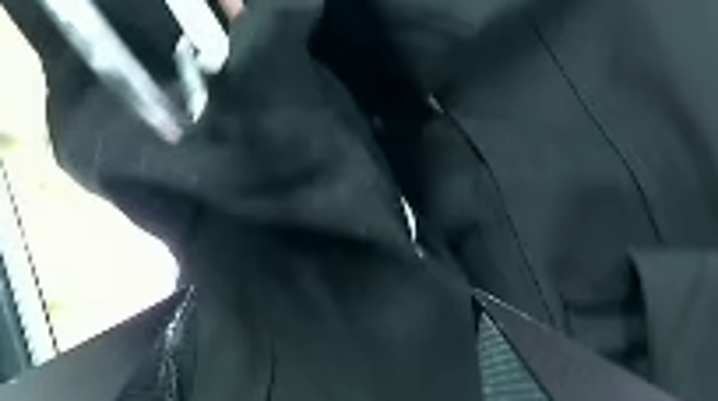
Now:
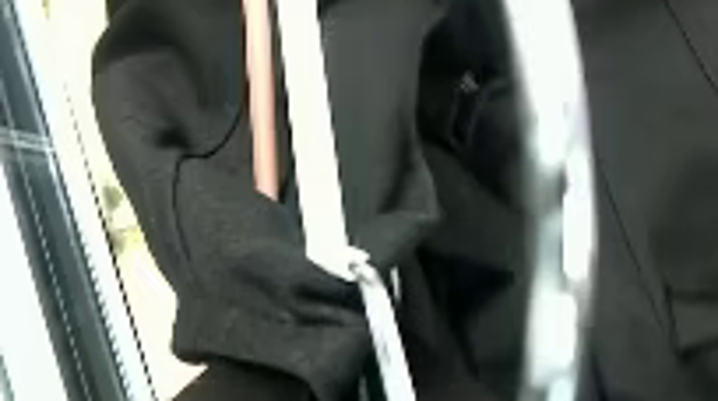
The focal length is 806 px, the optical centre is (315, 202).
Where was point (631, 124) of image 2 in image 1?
[525, 154]
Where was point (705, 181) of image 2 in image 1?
[591, 204]
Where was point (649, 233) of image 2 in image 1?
[545, 252]
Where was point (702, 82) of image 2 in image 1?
[583, 117]
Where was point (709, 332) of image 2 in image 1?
[602, 339]
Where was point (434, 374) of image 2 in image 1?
on the gripper
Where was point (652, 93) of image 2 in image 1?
[542, 126]
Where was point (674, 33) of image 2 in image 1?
[557, 74]
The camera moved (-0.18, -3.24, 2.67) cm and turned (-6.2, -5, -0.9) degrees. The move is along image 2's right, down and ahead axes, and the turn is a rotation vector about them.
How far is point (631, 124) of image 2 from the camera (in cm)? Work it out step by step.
Same point in image 1: (525, 154)
Lens distortion: small
With the camera's turn undone = (525, 154) rotated by (6.2, 5, 0.9) degrees = (607, 67)
Disparity in y = 67 - 124 = -57 px
Pixels from centre = 67 - 202 = -135 px
Depth = (focal length × move down - pixels from centre × move ahead) / disparity = (806 × (-3.24) - (-135) × 2.67) / (-57) = (-2611.44 - (-360.45)) / (-57) = -2250.99 / (-57) = 39.5 cm
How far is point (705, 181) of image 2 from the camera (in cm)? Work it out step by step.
Same point in image 1: (591, 204)
Lens distortion: small
With the camera's turn undone = (591, 204) rotated by (6.2, 5, 0.9) degrees = (675, 120)
Disparity in y = 120 - 181 = -61 px
Pixels from centre = 120 - 202 = -82 px
Depth = (focal length × move down - pixels from centre × move ahead) / disparity = (806 × (-3.24) - (-82) × 2.67) / (-61) = (-2611.44 - (-218.94)) / (-61) = -2392.5 / (-61) = 39.2 cm
